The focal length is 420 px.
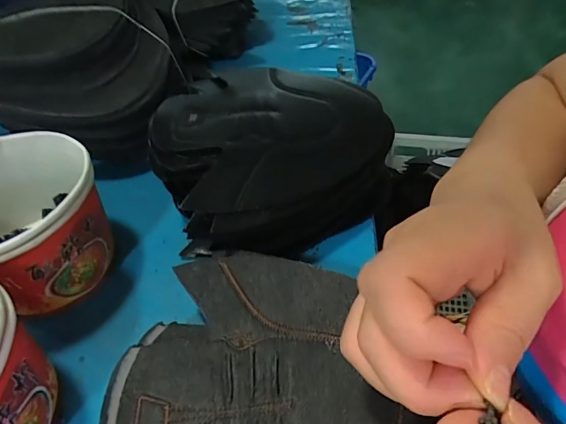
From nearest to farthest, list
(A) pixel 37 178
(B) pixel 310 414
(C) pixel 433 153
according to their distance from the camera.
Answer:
1. (B) pixel 310 414
2. (A) pixel 37 178
3. (C) pixel 433 153

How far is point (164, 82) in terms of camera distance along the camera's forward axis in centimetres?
39.3

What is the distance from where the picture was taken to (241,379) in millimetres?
216

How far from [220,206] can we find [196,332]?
0.270 ft

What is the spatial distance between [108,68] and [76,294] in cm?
20.4

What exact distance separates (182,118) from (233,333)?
7.21 inches

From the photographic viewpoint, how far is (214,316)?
24.5cm

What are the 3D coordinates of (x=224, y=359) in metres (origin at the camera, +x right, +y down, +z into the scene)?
(-0.031, 0.080, 0.224)

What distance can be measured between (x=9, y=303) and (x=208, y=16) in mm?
405

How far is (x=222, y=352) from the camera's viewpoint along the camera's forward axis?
22.7 cm

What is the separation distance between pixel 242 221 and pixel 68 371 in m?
0.154

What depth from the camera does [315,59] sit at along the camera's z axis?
567 mm

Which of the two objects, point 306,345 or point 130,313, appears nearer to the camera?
point 306,345

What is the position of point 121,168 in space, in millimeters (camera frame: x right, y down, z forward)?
(-168, -45, 434)

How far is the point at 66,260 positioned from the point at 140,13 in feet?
0.919

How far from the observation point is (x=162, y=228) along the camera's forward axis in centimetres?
36.0

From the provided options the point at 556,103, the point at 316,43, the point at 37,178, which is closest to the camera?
the point at 556,103

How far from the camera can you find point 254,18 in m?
0.637

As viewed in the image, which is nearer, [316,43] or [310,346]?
[310,346]

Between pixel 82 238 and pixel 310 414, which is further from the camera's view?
pixel 82 238

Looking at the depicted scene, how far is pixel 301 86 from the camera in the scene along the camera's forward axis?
0.374 metres

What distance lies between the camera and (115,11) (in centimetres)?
40.4

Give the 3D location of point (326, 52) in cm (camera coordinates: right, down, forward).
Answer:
(5.9, -21.7, 56.8)
